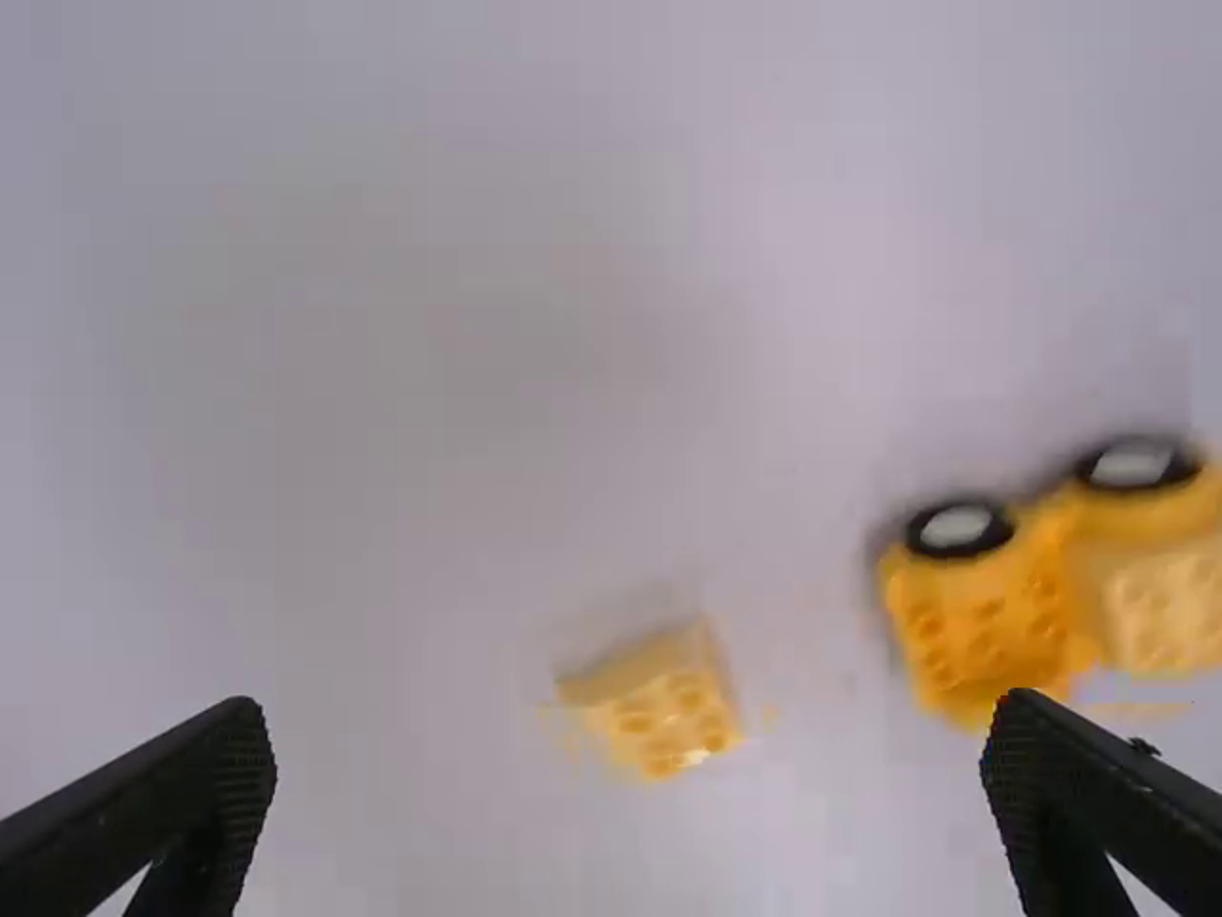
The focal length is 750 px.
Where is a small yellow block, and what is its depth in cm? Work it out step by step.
Pixel: (655, 698)
Edge pixels: (598, 735), (727, 675)
Apparent span = √((727 − 598)² + (735 − 675)²) = 142 px
Actual span ≈ 4.0 cm
Distance = focal length × actual span ÷ apparent span = 750 × 4.0 ÷ 142 = 21.1 cm
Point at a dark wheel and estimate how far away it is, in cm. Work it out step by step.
Pixel: (957, 530)
Edge pixels: (905, 529), (1014, 529)
Apparent span = 1014 − 905 = 109 px
Actual span ≈ 2.7 cm
Distance = focal length × actual span ÷ apparent span = 750 × 2.7 ÷ 109 = 18.6 cm
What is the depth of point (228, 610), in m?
0.222
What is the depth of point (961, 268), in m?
0.190
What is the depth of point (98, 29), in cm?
17.1
